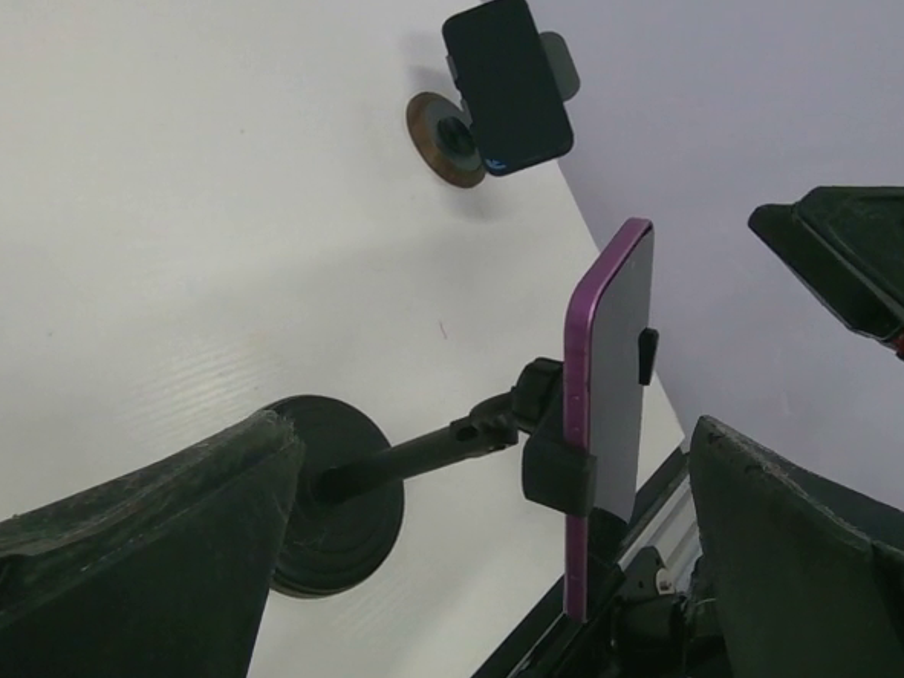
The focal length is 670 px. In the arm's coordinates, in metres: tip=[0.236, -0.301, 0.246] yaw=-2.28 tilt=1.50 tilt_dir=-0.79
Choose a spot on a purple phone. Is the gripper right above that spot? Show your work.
Purple phone: at (608, 316)
Going straight down, the gripper lands at: (104, 588)
Offset right in the picture ≈ 0.040 m
Offset up in the picture ≈ 0.047 m
Picture right, in the arm's axes = (cos(yaw), sin(yaw)) = (cos(-2.28), sin(-2.28)) = (-0.651, -0.759)
Picture up, in the arm's axes = (-sin(yaw), cos(yaw)) = (0.759, -0.651)
Move = offset right × picture right + offset up × picture up = 0.040 × (-0.651, -0.759) + 0.047 × (0.759, -0.651) = (0.010, -0.061) m
Target = tip + move = (0.236, -0.301) + (0.010, -0.061) = (0.246, -0.362) m
Distance to move = √(0.010² + (-0.061)²) = 0.062 m
Lined up (within 0.02 m)? 0.062 ≥ 0.02, so no
